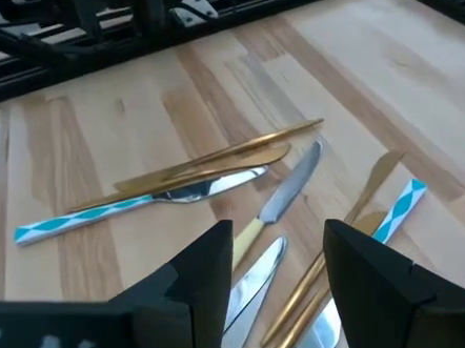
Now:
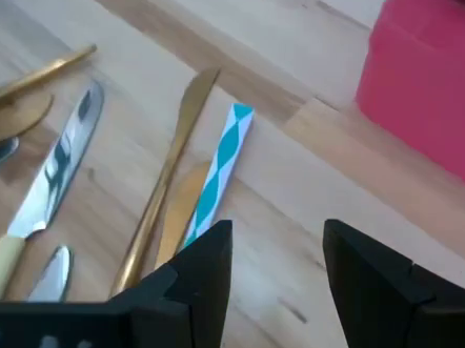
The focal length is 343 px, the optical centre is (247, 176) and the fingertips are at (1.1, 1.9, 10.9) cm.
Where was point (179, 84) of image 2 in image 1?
[373, 156]
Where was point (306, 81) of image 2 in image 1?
out of view
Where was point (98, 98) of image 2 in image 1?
[317, 153]
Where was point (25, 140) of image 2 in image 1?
[270, 168]
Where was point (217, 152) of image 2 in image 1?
[393, 208]
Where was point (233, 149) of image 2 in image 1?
[405, 209]
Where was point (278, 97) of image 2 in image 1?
[448, 181]
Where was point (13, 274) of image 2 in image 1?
[252, 244]
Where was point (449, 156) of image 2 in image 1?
out of view
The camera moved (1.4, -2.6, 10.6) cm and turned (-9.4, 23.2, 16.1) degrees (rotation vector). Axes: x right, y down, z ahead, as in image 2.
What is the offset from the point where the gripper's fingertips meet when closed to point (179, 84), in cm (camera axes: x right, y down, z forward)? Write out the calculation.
Match in image 1: (373, 156)
Lens distortion: small
Without the rotation = (373, 156) rotated by (9.4, -23.2, -16.1) degrees = (214, 87)
Shift in x = 214 - 179 = 35 px
Pixels from centre = 214 - 247 = -33 px
Depth = (focal length * move right - pixels from centre * move ahead) / shift = (343 * 1.4 - (-33) * 10.6) / 35 = (480.2 - (-349.8)) / 35 = 830 / 35 = 23.7 cm
Right of the camera = (x - centre x) * depth / focal length = (179 - 247) * 23.7 / 343 = -4.7 cm
Down from the camera = (y - centre y) * depth / focal length = (84 - 176) * 23.7 / 343 = -6.4 cm
From the fingertips = (right, down, depth) - fingertips = (-4.7, -6.4, 23.7) - (1.1, 1.9, 10.9) = (-5.8, -8.3, 12.8) cm
Between the fingers? no
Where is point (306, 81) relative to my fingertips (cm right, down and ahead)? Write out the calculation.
Match in image 1: out of view, so can't triangulate
Depth by eye ~ 24.1 cm
Right of the camera = (x - centre x) * depth / focal length = (306 - 247) * 24.1 / 343 = 4.1 cm
Down from the camera = (y - centre y) * depth / focal length = (81 - 176) * 24.1 / 343 = -6.7 cm
From the fingertips = (right, down, depth) - fingertips = (4.1, -6.7, 24.1) - (1.1, 1.9, 10.9) = (3.0, -8.6, 13.2) cm
Between the fingers? no
